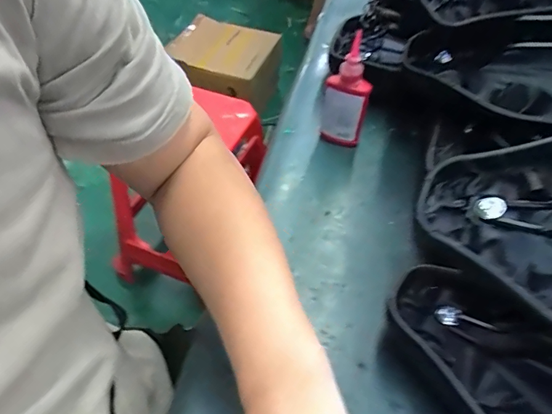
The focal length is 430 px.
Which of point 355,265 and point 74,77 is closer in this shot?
point 74,77

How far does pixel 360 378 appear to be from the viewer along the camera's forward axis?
39.0cm

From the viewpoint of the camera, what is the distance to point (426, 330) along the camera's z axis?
36.5cm

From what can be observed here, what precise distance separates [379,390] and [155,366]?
0.233 metres

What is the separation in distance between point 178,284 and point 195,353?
880mm

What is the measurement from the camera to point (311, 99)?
25.56 inches

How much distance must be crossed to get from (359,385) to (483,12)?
0.412 m

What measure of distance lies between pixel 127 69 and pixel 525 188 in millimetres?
285

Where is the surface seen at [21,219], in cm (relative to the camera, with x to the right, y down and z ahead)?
(-12.0, 0.6, 20.5)

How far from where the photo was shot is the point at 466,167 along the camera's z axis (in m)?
0.344

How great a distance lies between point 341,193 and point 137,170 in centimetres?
27.3

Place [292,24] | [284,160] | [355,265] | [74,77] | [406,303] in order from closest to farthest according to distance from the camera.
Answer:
1. [74,77]
2. [406,303]
3. [355,265]
4. [284,160]
5. [292,24]

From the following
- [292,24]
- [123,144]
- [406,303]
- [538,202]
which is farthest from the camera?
[292,24]

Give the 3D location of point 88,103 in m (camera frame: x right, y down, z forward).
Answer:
(-0.102, -0.056, 0.236)

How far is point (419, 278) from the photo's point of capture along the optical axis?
397 millimetres

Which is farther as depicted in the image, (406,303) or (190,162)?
(406,303)

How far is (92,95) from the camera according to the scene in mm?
234

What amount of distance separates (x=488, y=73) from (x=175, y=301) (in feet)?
3.339

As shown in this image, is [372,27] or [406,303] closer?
[406,303]

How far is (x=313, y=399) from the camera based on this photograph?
26.0cm

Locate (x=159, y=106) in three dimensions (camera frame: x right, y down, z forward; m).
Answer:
(-0.072, -0.062, 0.269)

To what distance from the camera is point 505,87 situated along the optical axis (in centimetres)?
52.5

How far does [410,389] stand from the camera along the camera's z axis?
1.206 ft
